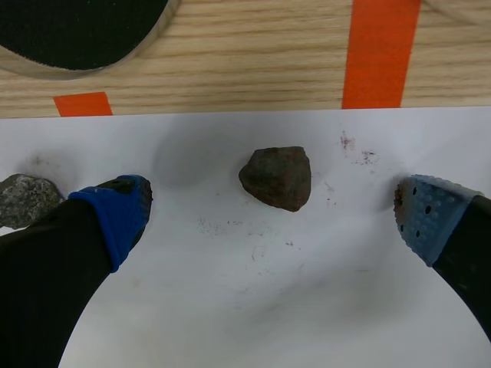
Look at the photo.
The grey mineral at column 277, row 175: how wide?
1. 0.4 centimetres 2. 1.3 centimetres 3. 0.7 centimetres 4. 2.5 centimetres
4
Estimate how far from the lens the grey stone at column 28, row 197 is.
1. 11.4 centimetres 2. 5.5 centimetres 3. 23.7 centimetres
1
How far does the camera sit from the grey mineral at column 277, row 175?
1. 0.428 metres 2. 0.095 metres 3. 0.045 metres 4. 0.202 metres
2
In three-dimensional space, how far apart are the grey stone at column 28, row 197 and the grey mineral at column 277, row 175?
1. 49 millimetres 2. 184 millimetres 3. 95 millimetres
3
